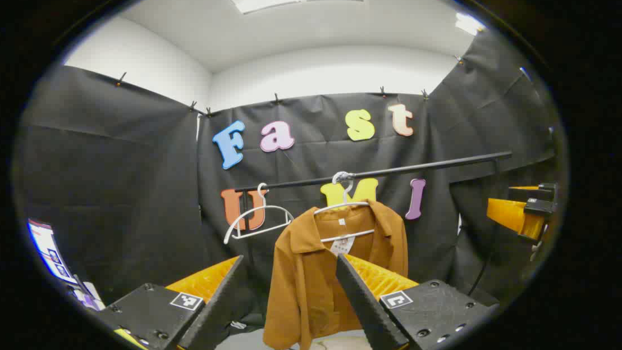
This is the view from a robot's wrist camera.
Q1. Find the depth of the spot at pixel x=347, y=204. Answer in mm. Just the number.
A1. 433

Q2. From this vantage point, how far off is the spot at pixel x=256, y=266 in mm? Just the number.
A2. 920

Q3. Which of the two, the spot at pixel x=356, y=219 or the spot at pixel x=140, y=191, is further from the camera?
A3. spot at pixel x=140, y=191

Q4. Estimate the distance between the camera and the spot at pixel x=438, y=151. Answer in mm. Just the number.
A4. 958

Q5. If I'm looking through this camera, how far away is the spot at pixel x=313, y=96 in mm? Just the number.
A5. 1108

